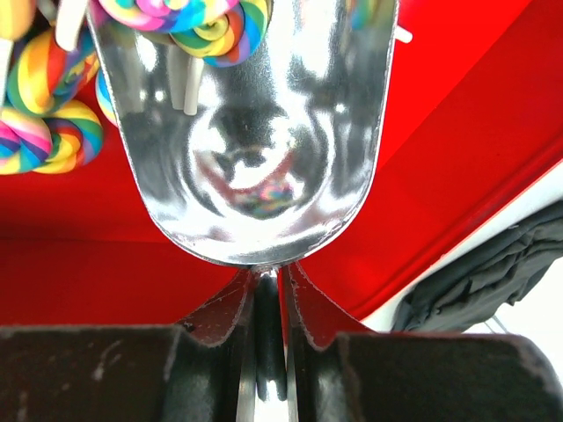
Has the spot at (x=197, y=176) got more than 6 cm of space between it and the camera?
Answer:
yep
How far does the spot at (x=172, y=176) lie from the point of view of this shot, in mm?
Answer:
approximately 84 mm
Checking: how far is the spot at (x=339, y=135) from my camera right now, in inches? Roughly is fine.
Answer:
approximately 3 in
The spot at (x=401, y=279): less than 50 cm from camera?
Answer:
yep
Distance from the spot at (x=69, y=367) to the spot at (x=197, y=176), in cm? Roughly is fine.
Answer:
approximately 6 cm
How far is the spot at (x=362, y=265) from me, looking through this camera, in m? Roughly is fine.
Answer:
approximately 0.23 m
